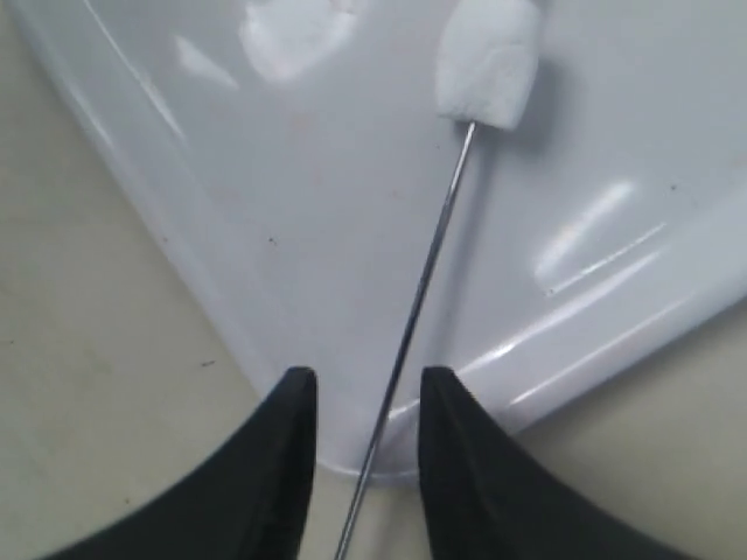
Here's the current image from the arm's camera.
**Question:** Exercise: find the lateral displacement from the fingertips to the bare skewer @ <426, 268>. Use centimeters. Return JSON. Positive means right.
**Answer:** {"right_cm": 1.5}

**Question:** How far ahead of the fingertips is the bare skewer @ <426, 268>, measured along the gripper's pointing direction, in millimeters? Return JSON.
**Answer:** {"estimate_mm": 34}

